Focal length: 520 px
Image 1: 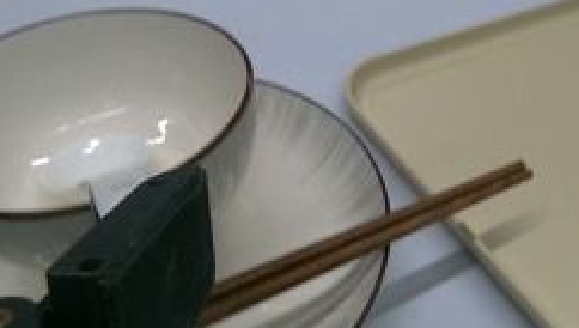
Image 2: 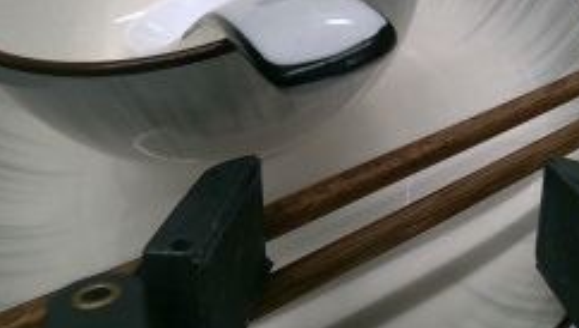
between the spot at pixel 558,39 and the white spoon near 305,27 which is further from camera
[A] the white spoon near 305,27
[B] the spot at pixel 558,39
[B]
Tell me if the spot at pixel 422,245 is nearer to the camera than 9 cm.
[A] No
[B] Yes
[A]
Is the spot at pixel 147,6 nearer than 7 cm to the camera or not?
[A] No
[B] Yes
[A]
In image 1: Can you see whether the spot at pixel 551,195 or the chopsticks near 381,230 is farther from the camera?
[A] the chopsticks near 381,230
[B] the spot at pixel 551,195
[B]
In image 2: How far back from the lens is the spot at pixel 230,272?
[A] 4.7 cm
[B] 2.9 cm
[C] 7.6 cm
[C]
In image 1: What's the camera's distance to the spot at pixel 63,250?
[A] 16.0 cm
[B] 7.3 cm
[A]
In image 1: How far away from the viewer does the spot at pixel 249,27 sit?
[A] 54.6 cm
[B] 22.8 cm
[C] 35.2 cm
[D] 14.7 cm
[C]
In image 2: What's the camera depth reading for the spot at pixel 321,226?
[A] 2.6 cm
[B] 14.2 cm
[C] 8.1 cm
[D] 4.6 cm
[B]
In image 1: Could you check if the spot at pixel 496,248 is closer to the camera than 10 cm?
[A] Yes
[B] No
[B]
